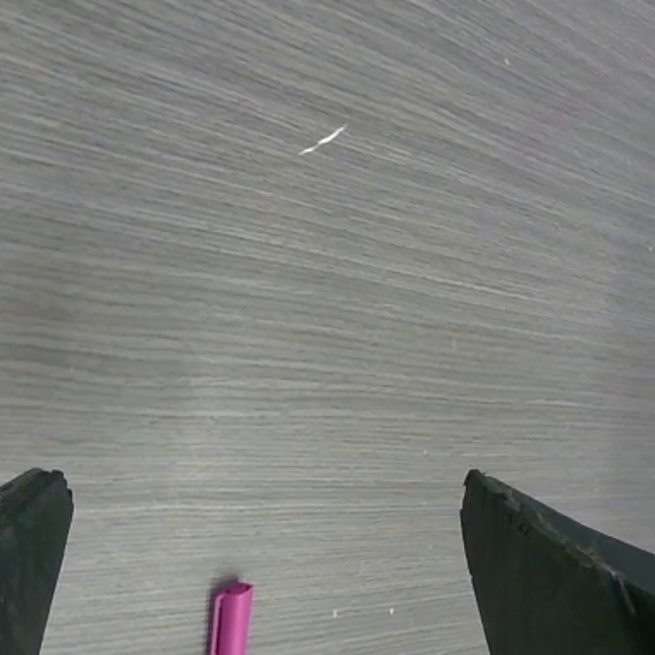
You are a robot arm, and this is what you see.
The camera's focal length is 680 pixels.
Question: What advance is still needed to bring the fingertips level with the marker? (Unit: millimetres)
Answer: 28

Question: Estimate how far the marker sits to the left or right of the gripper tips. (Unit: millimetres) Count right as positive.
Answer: -14

